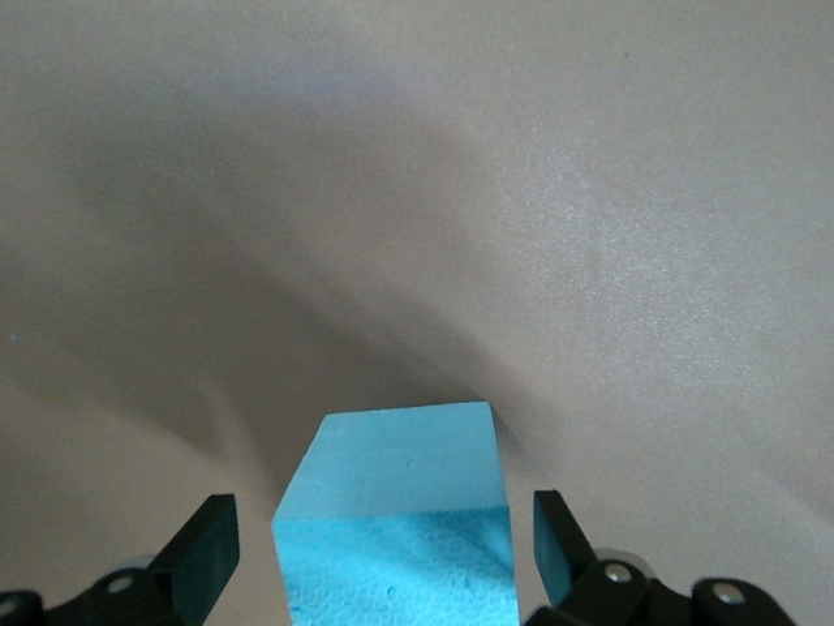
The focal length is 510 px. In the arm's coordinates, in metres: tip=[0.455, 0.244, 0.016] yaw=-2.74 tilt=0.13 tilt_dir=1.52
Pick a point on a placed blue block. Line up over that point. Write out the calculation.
Placed blue block: pixel (392, 521)
Going straight down, the gripper lands at: (386, 498)
Error right in the image ≈ 0.006 m
Error up in the image ≈ 0.020 m (measured parallel to the ground, though from here the point appears below the landing spot)
Image right, in the arm's axes = (cos(yaw), sin(yaw)) = (cos(-2.74), sin(-2.74)) = (-0.920, -0.391)
Image up, in the arm's axes = (-sin(yaw), cos(yaw)) = (0.391, -0.920)
Move = error right × image right + error up × image up = 0.006 × (-0.920, -0.391) + 0.020 × (0.391, -0.920) = (0.002, -0.021) m
Goal = tip + move = (0.455, 0.244) + (0.002, -0.021) = (0.457, 0.223) m
Distance to move = √(0.002² + (-0.021)²) = 0.021 m
Lined up already (within 0.02 m)? 0.021 ≥ 0.02, so no
